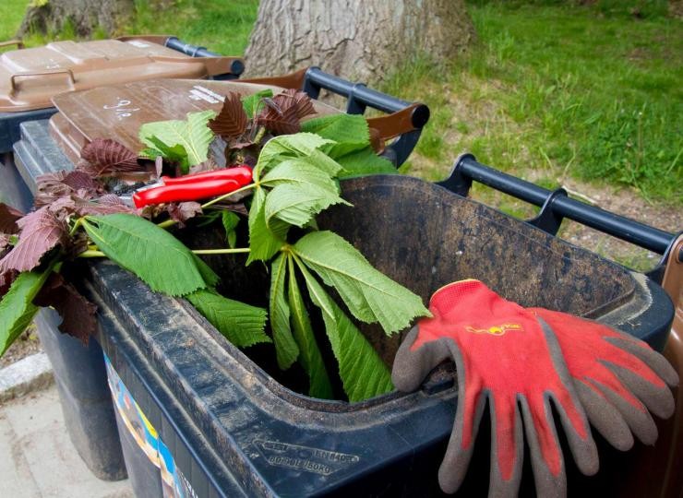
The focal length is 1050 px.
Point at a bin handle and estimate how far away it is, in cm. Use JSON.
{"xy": [559, 207], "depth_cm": 121.5}
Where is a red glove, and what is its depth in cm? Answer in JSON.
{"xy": [503, 380], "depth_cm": 89.5}
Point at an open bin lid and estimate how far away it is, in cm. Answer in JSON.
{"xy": [138, 110], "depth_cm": 144.6}
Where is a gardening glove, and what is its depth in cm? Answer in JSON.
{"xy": [614, 378], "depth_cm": 91.5}
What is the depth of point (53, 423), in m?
1.771
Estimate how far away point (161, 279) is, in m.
1.031
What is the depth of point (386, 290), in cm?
102.8
